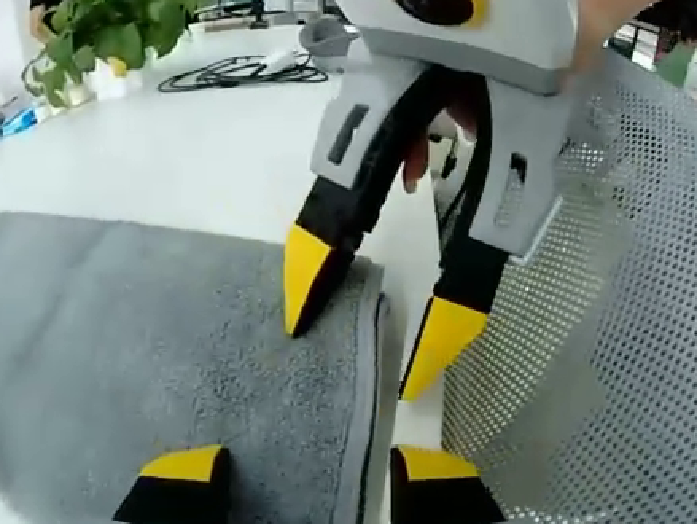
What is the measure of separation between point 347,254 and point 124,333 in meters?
0.116

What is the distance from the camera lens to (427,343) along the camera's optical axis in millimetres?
120

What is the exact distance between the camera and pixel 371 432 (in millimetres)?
124

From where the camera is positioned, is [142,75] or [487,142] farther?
[142,75]

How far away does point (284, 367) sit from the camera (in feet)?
0.448

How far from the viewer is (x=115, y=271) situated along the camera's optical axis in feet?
0.539

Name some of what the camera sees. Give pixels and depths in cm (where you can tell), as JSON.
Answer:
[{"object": "white desk", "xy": [128, 164], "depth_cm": 28.4}, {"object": "grey towel", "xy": [128, 371], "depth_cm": 12.4}, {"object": "potted green plant", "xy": [120, 21]}]

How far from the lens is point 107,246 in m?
0.179

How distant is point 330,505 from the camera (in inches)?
3.85

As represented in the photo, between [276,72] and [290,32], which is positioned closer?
[276,72]

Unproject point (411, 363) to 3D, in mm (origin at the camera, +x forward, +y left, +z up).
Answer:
(128, -25, -40)

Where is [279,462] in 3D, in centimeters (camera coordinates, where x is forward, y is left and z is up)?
(10.8, 2.5, -7.4)

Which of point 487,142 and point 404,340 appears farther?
point 404,340

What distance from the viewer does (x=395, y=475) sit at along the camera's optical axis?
87 mm

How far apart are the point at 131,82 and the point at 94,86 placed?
101 millimetres

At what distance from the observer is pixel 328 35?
0.563 metres

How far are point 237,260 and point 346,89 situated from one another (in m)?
0.105

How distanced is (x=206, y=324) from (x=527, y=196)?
0.477 ft
